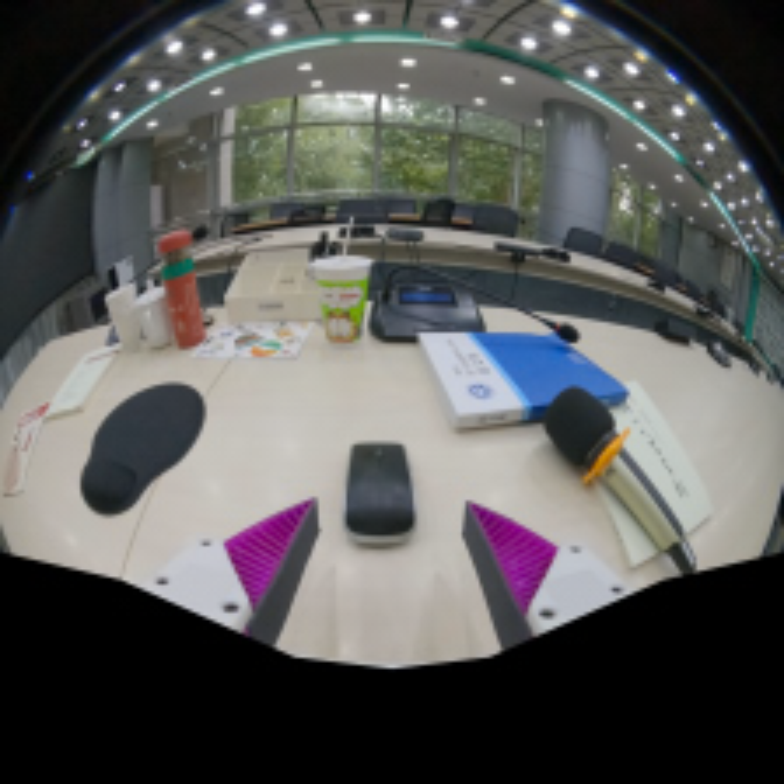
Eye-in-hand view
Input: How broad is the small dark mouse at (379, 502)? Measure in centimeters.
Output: 5.1 cm.
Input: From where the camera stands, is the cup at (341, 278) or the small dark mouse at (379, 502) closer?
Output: The small dark mouse.
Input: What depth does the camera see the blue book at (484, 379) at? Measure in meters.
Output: 0.381 m.
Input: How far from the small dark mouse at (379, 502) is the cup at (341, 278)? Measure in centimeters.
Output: 31.3 cm.
